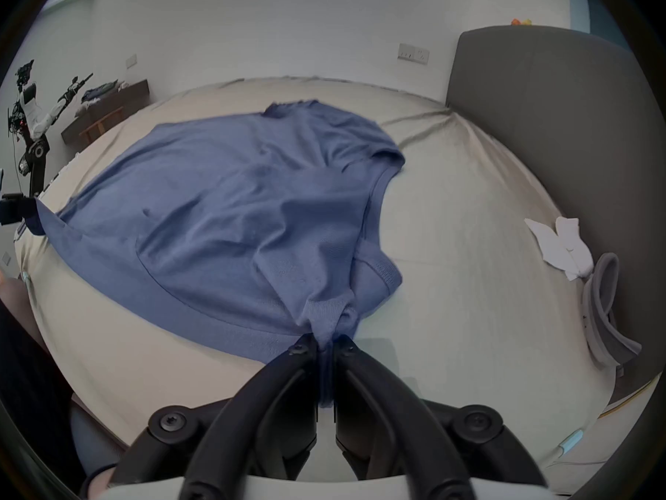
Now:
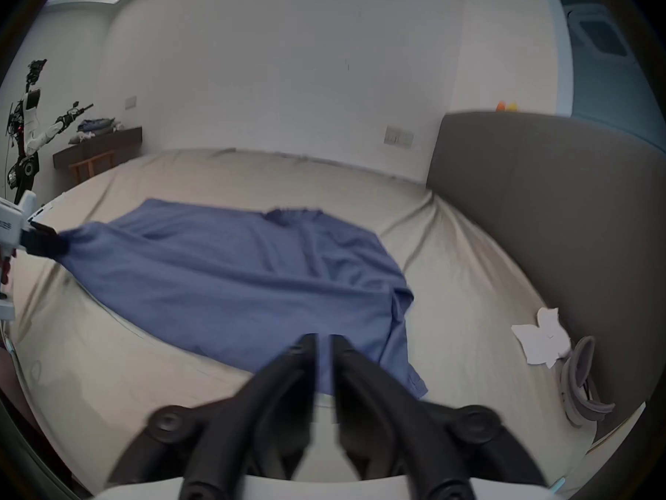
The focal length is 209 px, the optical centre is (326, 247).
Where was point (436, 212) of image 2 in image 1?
[450, 119]
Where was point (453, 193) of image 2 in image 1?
[472, 109]
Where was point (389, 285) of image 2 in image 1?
[377, 148]
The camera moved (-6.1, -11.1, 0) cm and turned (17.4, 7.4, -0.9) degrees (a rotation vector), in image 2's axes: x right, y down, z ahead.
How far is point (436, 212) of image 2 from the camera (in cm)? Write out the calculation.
In image 1: (450, 119)
Lens distortion: too large to triangulate
Depth by eye: about 72.0 cm
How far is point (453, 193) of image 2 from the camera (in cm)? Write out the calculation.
In image 1: (472, 109)
Lens distortion: too large to triangulate
Depth by eye: about 87.7 cm
